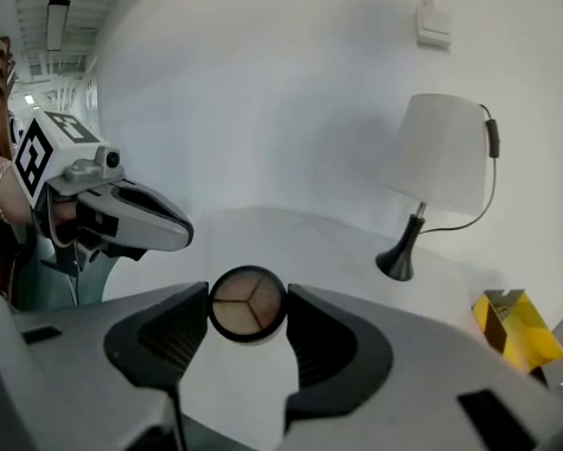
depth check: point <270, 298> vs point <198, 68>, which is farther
Point <198, 68>.
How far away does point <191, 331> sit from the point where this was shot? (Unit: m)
0.077 metres.
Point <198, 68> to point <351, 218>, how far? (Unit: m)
0.863 metres.
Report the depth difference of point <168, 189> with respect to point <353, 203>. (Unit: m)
0.440 metres.
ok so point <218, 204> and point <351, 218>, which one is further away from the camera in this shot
Point <218, 204>.
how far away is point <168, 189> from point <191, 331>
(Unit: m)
1.159 metres.
